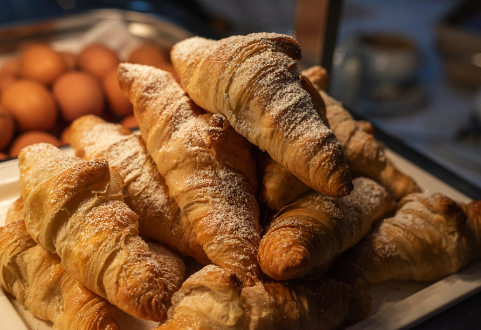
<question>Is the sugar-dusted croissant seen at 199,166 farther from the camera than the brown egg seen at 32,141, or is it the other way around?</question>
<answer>the brown egg</answer>
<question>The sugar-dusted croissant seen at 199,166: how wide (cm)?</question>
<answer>Something like 5.7 cm.</answer>
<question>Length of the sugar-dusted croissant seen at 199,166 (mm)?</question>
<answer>Around 155 mm long.</answer>
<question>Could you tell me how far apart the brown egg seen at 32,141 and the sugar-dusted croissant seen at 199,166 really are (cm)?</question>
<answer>It's about 24.9 cm.</answer>
